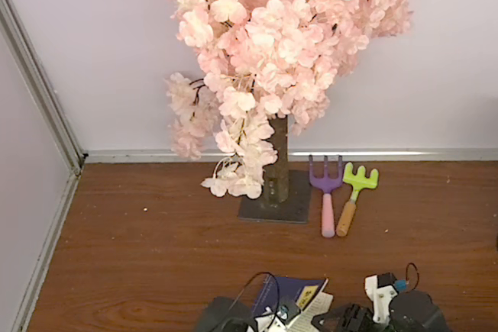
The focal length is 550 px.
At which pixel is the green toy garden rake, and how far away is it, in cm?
(357, 182), 118.7 cm
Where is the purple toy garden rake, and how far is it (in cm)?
(326, 183), 118.5 cm
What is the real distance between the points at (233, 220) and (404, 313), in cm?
51.0
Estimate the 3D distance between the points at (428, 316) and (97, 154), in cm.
91.2
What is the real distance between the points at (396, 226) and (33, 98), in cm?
77.0
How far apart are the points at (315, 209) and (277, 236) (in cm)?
9.9
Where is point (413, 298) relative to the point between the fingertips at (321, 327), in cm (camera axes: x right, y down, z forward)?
11.9, -7.3, -14.9
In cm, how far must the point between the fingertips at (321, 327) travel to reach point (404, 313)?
20.6
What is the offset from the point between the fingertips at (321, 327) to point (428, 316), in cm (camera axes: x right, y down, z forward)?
13.1, -5.6, -18.5
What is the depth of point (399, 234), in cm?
109.9
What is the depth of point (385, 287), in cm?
86.3
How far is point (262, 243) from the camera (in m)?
1.113
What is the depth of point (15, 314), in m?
1.053
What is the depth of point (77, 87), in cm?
115.6
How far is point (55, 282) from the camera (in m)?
1.059
